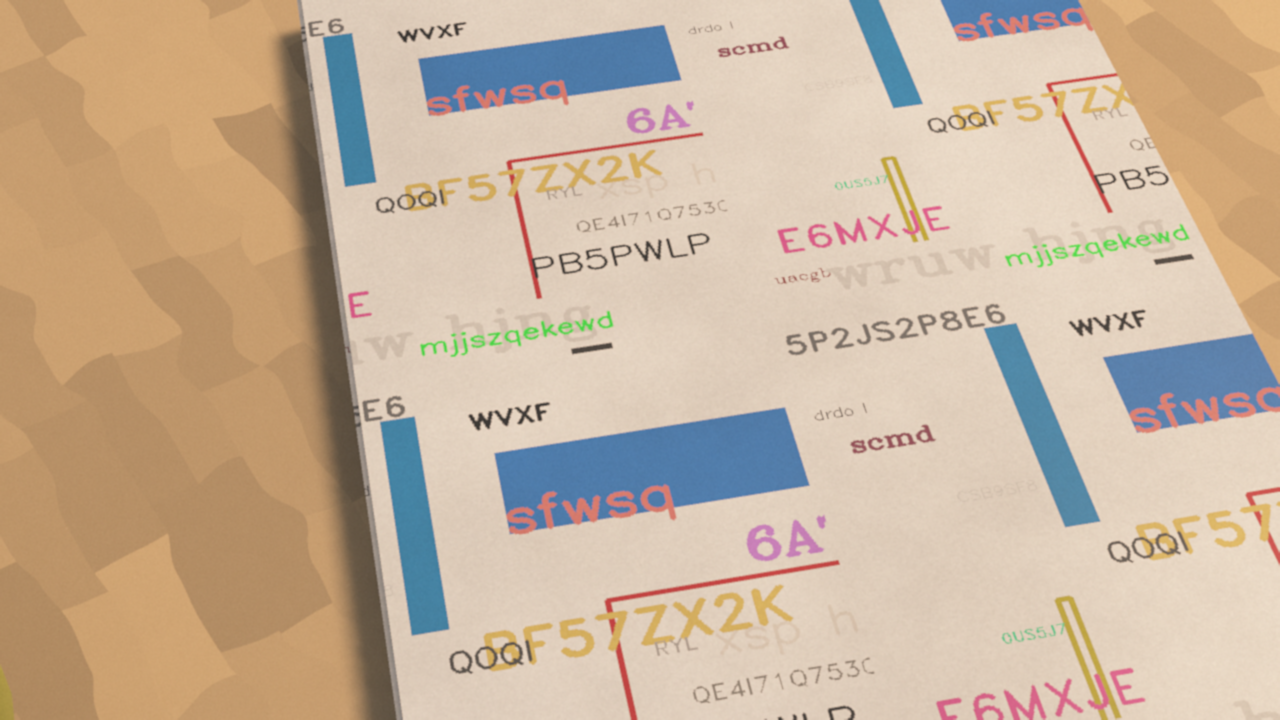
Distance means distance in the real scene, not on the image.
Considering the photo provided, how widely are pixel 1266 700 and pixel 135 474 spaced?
0.660ft

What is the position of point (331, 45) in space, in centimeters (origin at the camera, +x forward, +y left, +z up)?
(48.3, 6.5, 6.7)

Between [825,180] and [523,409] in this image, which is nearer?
[523,409]

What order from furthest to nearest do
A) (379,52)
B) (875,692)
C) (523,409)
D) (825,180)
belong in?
(379,52) > (825,180) > (523,409) > (875,692)

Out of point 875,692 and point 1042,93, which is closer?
point 875,692

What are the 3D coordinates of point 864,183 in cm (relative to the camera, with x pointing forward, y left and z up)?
(44.9, -4.4, 3.5)

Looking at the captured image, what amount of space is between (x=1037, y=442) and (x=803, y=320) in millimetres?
50

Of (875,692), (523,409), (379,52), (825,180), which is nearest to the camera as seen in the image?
(875,692)

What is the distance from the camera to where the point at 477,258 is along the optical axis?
1.435 ft

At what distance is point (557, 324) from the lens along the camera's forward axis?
0.425 m

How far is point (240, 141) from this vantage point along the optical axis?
477 mm

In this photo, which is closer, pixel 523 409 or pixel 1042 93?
pixel 523 409

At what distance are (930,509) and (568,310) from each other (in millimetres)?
80

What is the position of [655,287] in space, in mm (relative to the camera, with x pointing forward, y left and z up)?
(431, -3, 14)

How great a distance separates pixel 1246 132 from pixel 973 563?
0.453 feet

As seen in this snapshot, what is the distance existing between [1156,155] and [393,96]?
0.155 m

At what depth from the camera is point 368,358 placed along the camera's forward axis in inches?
16.53

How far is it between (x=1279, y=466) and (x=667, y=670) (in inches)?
4.51

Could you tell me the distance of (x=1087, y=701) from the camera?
1.195ft

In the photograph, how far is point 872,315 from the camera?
0.424 m

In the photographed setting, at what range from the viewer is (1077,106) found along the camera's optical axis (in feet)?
1.521

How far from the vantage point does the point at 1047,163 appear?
45.2cm

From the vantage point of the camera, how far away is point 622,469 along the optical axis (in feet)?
1.312
